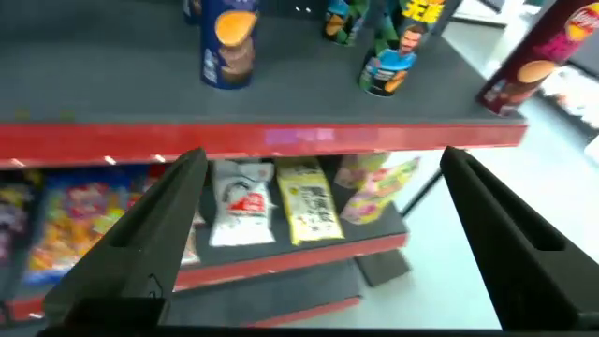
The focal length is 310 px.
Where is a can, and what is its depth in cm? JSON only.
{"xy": [568, 22], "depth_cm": 42.4}
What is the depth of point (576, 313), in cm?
6.4
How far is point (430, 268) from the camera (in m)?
1.598
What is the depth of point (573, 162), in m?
2.634
